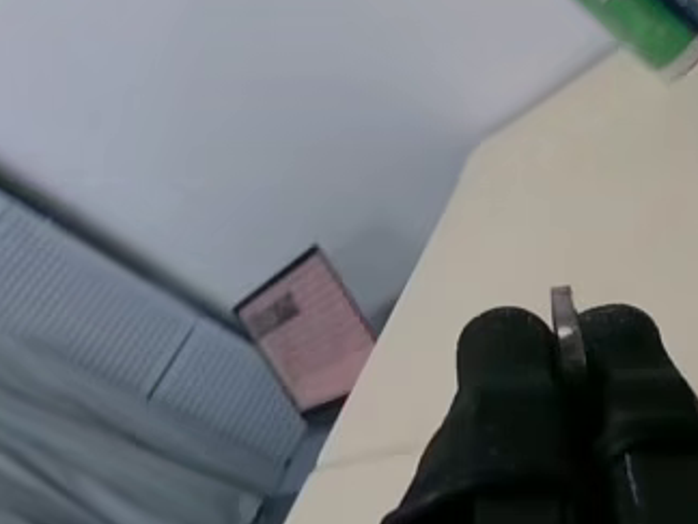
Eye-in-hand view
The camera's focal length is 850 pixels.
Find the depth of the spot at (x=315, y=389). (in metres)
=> 1.228 m
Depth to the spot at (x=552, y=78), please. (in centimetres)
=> 78.9 cm
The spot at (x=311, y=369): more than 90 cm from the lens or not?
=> yes
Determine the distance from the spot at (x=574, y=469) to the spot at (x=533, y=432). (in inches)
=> 0.2 in
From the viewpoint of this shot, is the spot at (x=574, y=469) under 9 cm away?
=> yes
